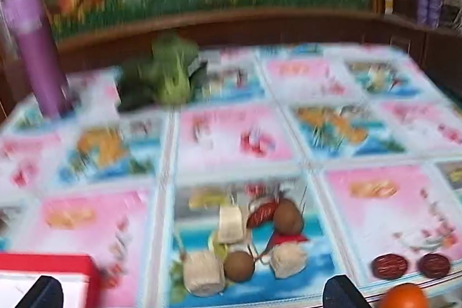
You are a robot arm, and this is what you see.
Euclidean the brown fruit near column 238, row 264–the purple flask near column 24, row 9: 46 cm
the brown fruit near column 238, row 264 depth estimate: 20 cm
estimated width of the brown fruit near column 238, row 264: 2 cm
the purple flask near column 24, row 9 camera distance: 36 cm
